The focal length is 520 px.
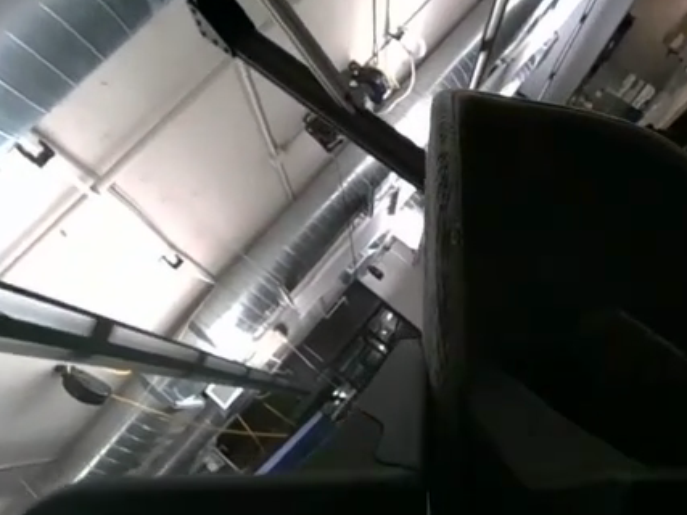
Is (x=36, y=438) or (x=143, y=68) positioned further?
(x=36, y=438)

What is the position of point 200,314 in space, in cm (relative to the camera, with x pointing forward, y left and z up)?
(409.0, 109.9, -44.3)

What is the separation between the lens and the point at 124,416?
3742mm

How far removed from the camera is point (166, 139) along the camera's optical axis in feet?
9.564

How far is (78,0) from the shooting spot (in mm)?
1506

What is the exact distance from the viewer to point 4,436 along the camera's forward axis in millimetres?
3204

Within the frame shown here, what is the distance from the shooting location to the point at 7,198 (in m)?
2.289

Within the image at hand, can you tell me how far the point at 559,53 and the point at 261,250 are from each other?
142.37 inches

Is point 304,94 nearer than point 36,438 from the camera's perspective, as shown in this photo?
Yes

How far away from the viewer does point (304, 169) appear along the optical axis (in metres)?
4.321

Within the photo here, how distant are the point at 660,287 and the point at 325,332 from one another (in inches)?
210.04

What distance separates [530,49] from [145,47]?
12.531 feet

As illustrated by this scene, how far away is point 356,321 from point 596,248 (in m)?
5.302

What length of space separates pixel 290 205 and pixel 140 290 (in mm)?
1417

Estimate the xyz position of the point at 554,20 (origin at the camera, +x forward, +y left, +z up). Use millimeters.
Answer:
(4933, -2039, 2295)

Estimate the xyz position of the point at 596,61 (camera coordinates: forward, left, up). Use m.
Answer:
(5.042, -2.514, 1.946)

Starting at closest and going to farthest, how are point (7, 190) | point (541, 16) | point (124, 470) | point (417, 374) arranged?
point (417, 374) < point (7, 190) < point (124, 470) < point (541, 16)

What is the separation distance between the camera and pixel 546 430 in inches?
2.54

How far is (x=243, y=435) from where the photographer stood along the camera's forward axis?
5.175 m

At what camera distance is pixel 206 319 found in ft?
13.359

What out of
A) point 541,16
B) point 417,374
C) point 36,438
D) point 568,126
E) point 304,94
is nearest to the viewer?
point 417,374

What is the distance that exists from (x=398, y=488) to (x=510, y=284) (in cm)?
11.9

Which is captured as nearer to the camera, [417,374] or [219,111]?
[417,374]
